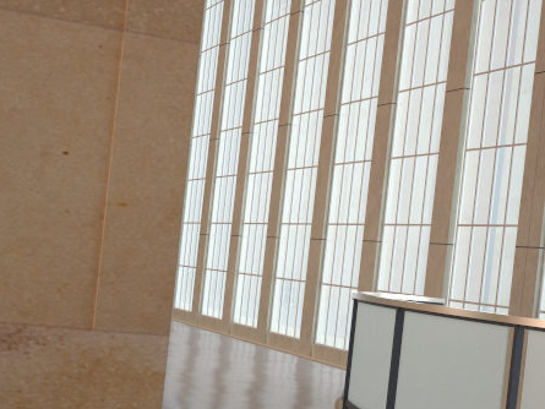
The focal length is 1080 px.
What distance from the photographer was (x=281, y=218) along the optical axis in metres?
33.5

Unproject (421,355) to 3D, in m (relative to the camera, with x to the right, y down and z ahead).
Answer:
(1.79, 1.81, 12.91)

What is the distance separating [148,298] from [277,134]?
26.9 meters

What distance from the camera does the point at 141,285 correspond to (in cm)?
753

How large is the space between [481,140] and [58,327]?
1762 centimetres

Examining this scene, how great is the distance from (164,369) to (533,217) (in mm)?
15115

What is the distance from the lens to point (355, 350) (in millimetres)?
15445

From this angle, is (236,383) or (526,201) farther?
(526,201)

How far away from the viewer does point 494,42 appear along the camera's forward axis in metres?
23.9

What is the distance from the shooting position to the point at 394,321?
13769mm

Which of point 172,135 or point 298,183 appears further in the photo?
point 298,183

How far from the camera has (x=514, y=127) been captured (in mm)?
22663

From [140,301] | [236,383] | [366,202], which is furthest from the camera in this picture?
[366,202]

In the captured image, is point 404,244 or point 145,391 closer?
point 145,391

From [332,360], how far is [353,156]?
18.2 ft

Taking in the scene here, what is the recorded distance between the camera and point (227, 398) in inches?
628

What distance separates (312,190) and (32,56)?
24531 millimetres

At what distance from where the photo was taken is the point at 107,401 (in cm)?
742

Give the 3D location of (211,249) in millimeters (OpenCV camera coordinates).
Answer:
(-2219, 1629, 39215)

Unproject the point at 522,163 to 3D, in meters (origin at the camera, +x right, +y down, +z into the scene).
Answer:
(5.10, -0.83, 22.31)

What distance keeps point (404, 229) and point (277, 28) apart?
1165 cm

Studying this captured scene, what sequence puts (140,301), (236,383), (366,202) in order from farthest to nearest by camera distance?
1. (366,202)
2. (236,383)
3. (140,301)

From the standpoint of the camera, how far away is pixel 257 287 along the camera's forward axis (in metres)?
34.6
